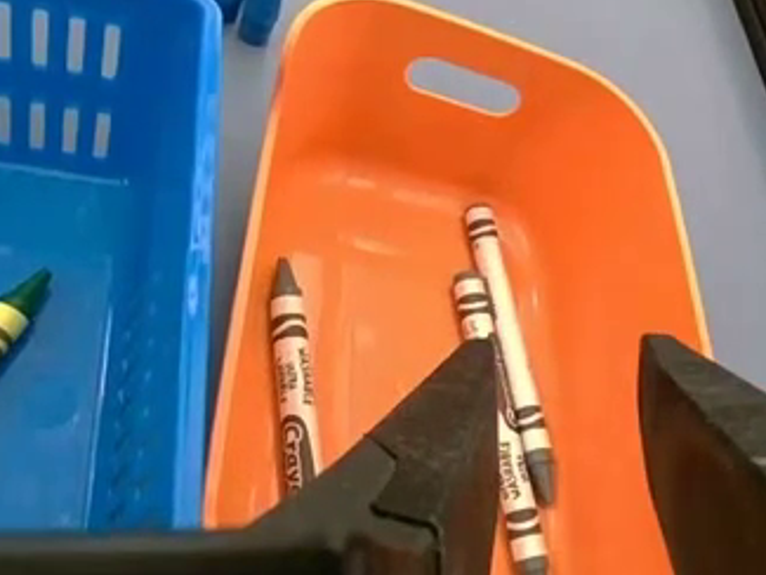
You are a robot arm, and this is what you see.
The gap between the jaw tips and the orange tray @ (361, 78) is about 4.8 in.
